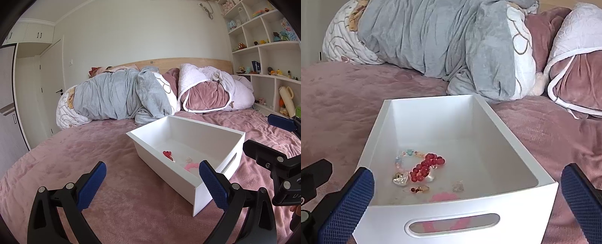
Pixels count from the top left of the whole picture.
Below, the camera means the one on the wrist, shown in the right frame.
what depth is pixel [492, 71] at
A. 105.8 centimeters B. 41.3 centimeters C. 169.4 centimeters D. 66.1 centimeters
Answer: D
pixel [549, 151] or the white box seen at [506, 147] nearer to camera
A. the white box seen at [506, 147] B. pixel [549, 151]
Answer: A
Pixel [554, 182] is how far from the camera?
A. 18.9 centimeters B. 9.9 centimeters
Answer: A
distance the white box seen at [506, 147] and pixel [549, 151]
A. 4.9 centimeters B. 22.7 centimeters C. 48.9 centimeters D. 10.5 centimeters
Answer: B
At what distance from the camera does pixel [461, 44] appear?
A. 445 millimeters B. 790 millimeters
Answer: B
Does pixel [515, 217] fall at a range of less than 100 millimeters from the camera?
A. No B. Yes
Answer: A
